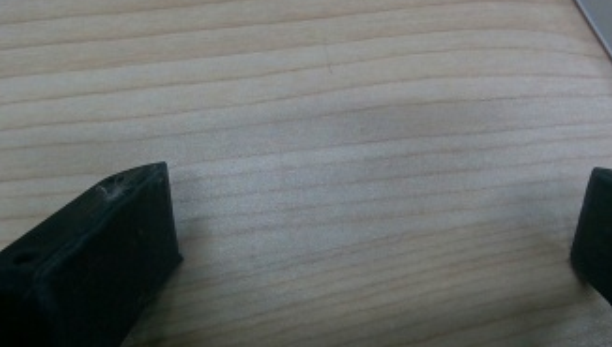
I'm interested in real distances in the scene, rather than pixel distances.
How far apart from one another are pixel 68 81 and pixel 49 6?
0.032 metres

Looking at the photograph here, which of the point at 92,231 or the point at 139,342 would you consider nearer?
the point at 92,231

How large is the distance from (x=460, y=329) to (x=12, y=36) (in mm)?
151

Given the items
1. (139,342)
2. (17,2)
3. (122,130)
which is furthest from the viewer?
(17,2)

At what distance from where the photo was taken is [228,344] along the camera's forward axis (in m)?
0.090

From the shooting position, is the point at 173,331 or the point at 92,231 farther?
the point at 173,331

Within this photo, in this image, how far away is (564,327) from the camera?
8.6cm

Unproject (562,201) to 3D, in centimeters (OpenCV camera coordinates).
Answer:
(6.4, 0.7, 9.7)

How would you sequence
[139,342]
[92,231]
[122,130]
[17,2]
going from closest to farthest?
[92,231] → [139,342] → [122,130] → [17,2]

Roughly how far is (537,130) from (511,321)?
5.1cm

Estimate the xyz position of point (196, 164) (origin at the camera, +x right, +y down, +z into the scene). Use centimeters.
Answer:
(-2.8, -0.2, 10.8)

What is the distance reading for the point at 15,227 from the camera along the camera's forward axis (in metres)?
0.104

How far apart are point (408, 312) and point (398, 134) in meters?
0.045

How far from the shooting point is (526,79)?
112 millimetres

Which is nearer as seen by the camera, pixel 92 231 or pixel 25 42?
pixel 92 231

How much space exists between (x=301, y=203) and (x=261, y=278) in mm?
20

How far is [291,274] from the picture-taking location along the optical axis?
95 mm

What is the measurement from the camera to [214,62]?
0.397 feet

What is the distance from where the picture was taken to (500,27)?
0.394ft

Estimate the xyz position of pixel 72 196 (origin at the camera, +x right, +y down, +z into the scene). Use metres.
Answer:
(-0.059, 0.006, 0.107)

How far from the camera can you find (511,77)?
113mm

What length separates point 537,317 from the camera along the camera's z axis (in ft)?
0.285

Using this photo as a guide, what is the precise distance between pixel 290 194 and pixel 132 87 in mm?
57
